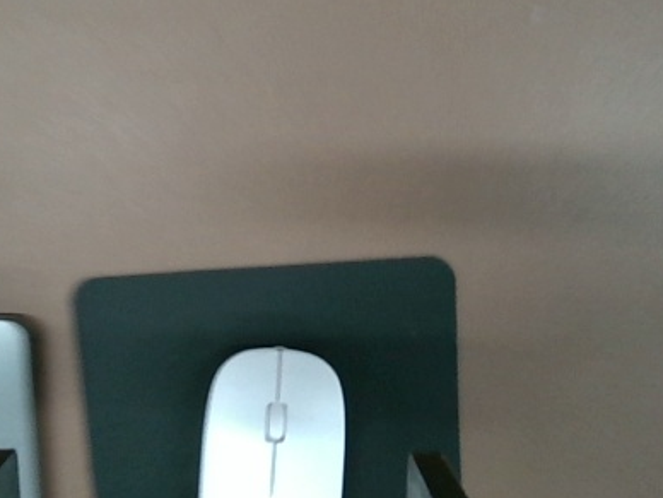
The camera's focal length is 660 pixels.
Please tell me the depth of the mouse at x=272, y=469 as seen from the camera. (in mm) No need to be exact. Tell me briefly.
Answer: It's 268 millimetres away.
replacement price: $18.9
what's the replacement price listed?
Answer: $18.9
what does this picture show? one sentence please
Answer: a white computer mouse sits on a dark mouse pad on a brownish surface, with part of a silvery object at the left edge.
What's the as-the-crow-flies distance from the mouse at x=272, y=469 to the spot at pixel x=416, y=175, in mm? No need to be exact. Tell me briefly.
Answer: It's about 134 millimetres.
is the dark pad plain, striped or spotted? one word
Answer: plain
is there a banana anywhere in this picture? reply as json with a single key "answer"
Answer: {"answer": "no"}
